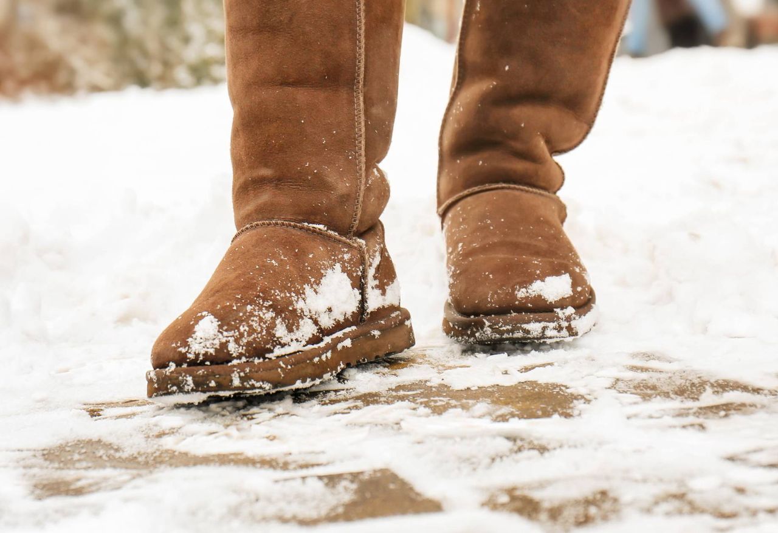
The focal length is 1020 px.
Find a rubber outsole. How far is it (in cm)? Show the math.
Pixel: (289, 364)
Edges: (149, 394), (413, 333)
Apparent span = √((413 - 149)² + (394 - 333)²) = 271 px
Physical span ≈ 22.0 cm
Distance = focal length × physical span / apparent span = 1020 × 22.0 / 271 = 82.8 cm
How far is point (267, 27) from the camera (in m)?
0.888
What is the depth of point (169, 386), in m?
0.799
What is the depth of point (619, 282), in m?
1.194
